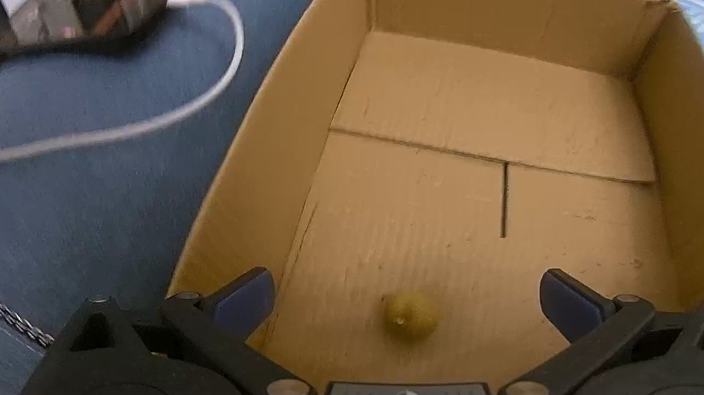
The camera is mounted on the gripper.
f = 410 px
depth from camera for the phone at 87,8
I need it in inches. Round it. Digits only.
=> 7
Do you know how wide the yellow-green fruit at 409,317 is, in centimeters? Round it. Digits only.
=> 3
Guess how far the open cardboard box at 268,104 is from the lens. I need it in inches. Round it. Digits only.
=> 8
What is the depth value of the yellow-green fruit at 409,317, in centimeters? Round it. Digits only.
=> 22
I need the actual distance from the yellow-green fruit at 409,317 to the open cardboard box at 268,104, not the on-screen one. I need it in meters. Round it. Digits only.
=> 0.14
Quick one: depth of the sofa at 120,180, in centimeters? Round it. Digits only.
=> 15
